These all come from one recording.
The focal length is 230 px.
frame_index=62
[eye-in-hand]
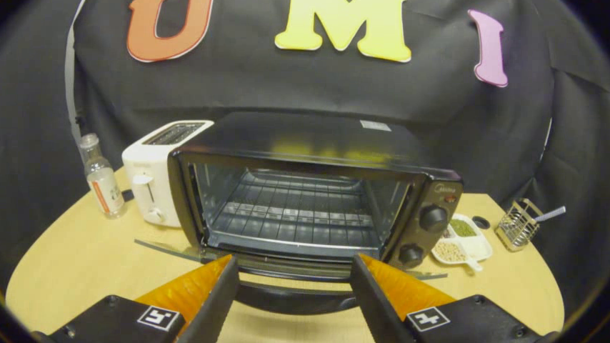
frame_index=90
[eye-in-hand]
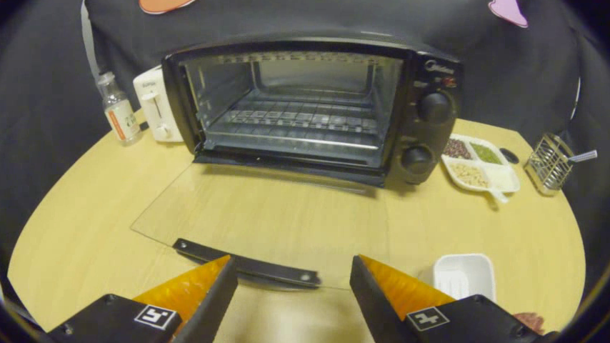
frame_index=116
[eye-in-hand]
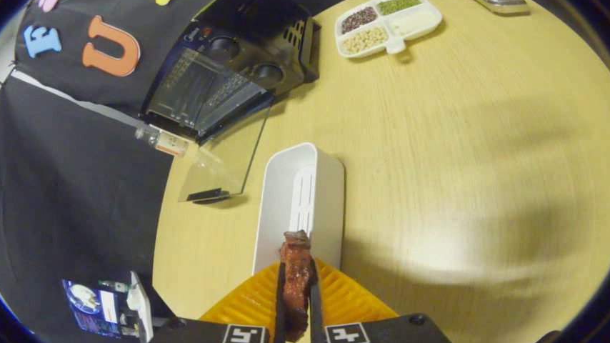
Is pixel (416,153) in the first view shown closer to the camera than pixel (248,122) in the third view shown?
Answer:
Yes.
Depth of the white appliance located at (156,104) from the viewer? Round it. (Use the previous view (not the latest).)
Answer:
33 centimeters.
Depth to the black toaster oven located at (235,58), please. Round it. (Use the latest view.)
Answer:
25 centimeters.
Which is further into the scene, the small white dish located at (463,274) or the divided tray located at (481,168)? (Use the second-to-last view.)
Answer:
The divided tray.
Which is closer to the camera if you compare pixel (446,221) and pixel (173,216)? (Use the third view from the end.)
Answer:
Pixel (446,221).
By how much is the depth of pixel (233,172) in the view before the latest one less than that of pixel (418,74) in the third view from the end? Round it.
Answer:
18 centimeters.
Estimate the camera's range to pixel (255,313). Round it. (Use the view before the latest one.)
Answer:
17 centimeters.
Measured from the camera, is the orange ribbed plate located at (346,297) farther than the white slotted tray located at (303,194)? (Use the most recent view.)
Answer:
No.
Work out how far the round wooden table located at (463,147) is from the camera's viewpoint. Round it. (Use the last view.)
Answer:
15 centimeters.
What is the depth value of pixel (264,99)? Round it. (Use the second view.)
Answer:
42 centimeters.
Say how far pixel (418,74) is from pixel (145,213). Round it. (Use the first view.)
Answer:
74 centimeters.
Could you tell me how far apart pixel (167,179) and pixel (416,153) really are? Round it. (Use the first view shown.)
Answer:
36 centimeters.
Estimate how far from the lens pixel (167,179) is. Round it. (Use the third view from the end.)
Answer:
30 centimeters.
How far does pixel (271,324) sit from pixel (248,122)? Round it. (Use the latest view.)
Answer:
39 centimeters.
